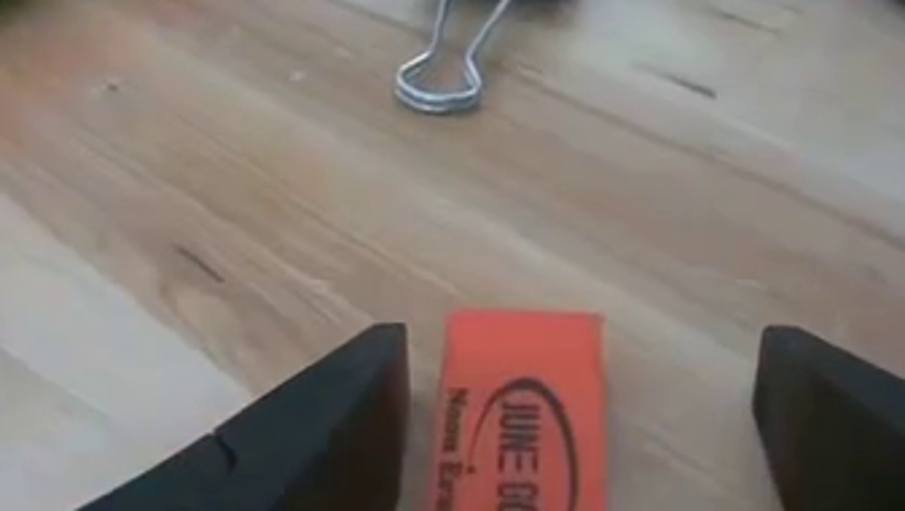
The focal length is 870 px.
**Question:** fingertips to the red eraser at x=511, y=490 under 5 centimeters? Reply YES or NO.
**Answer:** YES

